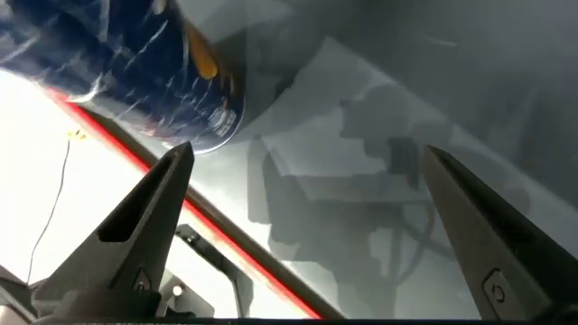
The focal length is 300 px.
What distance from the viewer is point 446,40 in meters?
0.217

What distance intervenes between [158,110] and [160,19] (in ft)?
0.131

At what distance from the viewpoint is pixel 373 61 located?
216 millimetres

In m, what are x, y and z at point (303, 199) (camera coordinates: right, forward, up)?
(0.011, 0.204, -0.027)

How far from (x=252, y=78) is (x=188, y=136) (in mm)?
78

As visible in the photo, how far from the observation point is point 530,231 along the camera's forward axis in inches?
3.11

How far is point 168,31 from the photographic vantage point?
10.1 centimetres

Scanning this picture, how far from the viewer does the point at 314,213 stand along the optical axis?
0.664ft

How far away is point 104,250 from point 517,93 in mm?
260

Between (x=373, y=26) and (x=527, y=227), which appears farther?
(x=373, y=26)

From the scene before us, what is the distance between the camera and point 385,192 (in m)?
0.204

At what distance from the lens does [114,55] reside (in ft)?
0.282

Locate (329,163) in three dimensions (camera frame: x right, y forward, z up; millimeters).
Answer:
(28, 207, -2)

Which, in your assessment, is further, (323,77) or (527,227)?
(323,77)

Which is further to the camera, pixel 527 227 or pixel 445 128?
pixel 445 128

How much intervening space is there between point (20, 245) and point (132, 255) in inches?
54.84

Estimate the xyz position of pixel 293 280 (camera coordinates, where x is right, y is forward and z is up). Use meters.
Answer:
(0.004, 0.198, -0.080)

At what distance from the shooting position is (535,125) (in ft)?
0.682

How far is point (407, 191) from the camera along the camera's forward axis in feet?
0.667

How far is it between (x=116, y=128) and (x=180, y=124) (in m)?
0.104

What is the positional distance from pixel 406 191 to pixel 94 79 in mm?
186
